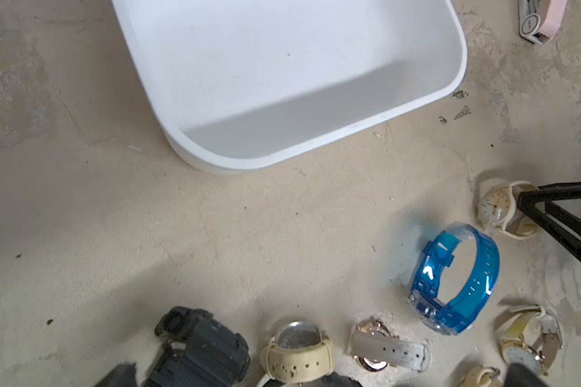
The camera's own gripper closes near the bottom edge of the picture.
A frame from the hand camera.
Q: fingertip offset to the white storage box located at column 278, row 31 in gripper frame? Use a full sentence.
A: Relative to the jaws and in their own frame, the white storage box located at column 278, row 31 is 35mm left, 31mm up and 262mm forward.
